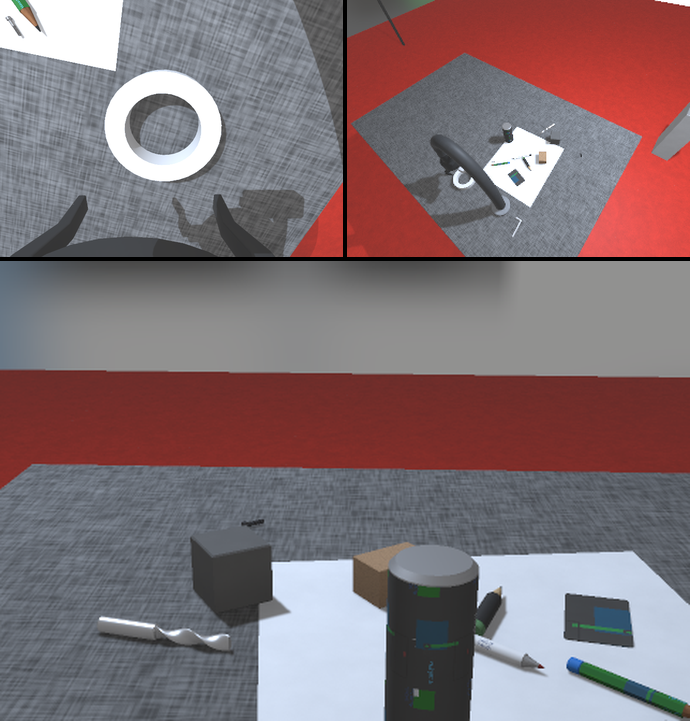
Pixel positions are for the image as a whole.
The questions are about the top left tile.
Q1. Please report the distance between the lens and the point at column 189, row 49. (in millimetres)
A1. 200 millimetres.

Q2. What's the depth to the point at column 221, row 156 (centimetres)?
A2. 23.8 centimetres.

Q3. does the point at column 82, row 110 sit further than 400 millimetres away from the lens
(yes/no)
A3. No.

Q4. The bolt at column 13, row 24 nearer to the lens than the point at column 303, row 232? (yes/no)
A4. Yes.

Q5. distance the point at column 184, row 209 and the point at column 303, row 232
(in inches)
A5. 6.5 inches.

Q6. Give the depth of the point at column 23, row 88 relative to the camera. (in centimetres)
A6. 21.4 centimetres.

